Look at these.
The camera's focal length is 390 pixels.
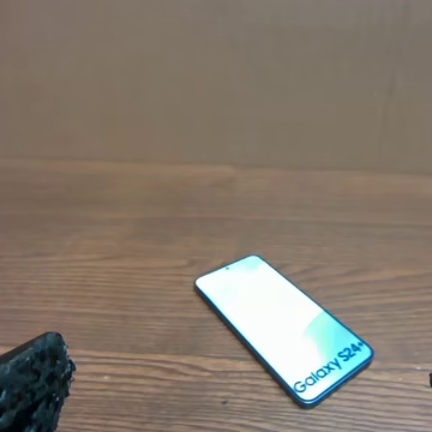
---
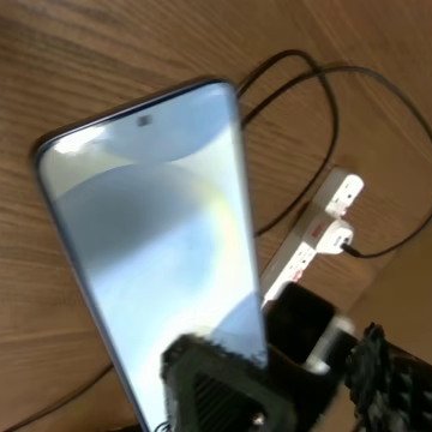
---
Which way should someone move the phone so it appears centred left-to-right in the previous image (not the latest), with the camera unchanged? left
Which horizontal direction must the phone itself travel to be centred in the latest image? right
